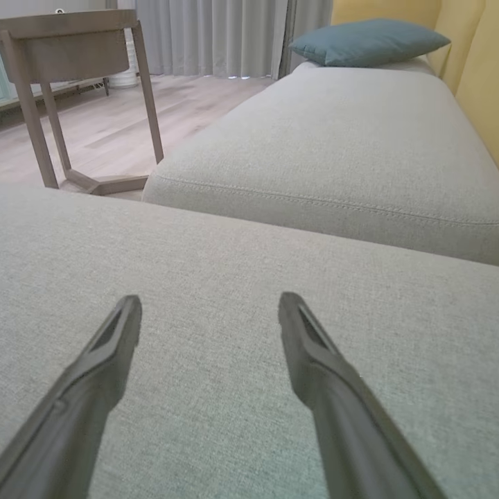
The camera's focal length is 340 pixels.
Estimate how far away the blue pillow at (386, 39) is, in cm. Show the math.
Real size ≈ 50.4 cm
Edges: (301, 54), (435, 32)
Apparent size = sqrt((435 - 301)^2 + (54 - 32)^2) = 136 px
Depth = focal length * real size / apparent size = 340 * 50.4 / 136 = 126.0 cm
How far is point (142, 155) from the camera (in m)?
1.658
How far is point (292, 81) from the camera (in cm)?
106.8
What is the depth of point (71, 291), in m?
0.255
